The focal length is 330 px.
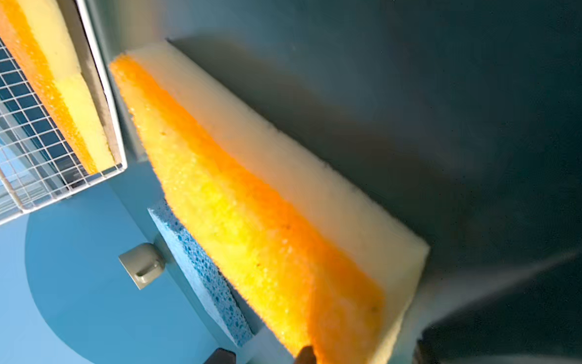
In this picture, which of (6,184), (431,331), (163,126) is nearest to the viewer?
(431,331)

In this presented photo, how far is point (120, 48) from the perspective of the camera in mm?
196

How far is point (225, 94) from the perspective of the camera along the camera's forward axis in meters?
0.107

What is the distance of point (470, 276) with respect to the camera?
6.2 centimetres

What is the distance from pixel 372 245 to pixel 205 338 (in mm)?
752

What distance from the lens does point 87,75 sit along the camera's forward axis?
24.5 cm

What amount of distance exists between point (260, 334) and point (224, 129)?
0.758ft

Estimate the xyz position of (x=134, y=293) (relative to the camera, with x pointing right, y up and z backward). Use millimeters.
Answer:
(-305, -211, -761)

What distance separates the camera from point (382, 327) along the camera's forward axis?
6.6cm

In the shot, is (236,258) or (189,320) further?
(189,320)

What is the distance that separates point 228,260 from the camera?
0.130 metres

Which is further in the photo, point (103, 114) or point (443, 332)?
point (103, 114)

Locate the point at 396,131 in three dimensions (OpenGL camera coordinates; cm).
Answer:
(2.0, 0.9, -6.0)

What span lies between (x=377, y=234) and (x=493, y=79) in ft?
0.125

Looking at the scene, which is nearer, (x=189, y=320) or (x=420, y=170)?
(x=420, y=170)

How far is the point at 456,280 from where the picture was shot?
0.217 feet

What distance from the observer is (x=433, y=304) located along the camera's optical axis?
0.077m

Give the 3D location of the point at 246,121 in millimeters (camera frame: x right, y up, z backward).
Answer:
(-11, 16, -97)

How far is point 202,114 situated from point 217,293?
212mm

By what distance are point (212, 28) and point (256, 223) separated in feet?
0.180

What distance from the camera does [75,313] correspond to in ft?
2.423

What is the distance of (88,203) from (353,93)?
87.5cm

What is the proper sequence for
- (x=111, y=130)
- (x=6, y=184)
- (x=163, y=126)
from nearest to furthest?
(x=163, y=126), (x=111, y=130), (x=6, y=184)
